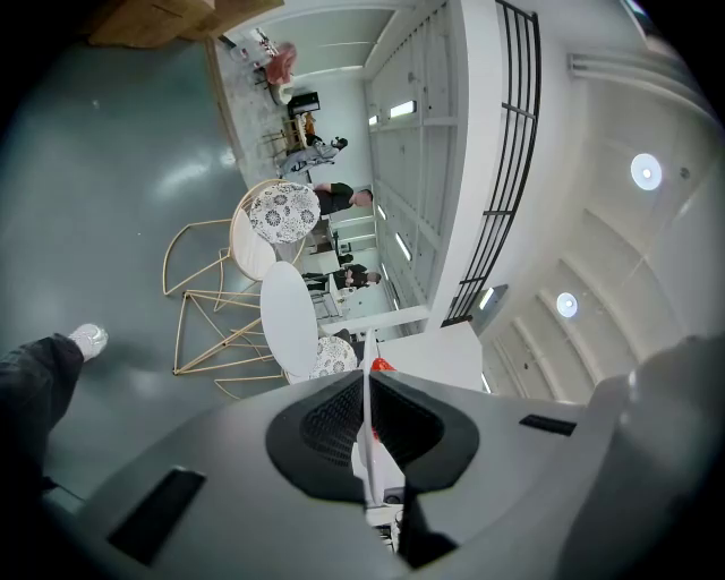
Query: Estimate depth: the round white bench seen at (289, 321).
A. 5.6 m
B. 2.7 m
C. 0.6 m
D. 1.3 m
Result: C. 0.6 m
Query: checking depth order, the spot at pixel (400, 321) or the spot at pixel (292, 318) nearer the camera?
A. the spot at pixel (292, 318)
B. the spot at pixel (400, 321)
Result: A. the spot at pixel (292, 318)
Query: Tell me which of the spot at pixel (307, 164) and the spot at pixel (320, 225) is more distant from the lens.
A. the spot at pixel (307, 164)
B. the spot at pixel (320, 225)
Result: B. the spot at pixel (320, 225)
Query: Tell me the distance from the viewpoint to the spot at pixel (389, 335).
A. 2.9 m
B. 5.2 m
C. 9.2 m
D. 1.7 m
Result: B. 5.2 m
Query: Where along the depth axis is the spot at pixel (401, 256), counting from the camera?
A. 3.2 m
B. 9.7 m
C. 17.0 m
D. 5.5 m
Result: D. 5.5 m
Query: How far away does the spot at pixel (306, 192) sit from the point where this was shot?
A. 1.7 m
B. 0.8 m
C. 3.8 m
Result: B. 0.8 m
